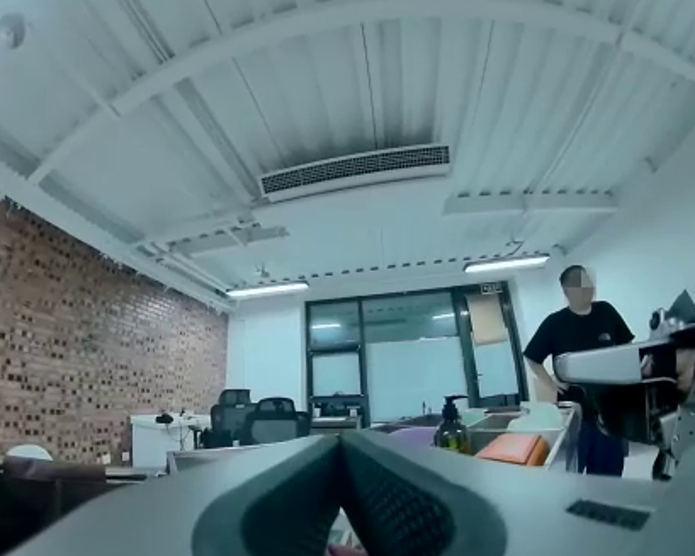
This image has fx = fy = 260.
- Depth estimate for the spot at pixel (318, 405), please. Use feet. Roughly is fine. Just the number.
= 16
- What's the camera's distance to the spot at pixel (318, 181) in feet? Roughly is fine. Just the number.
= 8
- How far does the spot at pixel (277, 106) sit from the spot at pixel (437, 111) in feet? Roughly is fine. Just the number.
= 5
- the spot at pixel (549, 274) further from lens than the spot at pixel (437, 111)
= yes
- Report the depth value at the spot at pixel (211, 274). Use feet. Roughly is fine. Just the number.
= 15
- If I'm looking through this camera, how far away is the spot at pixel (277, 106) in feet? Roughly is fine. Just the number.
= 7
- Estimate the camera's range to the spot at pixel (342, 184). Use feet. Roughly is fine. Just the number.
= 8
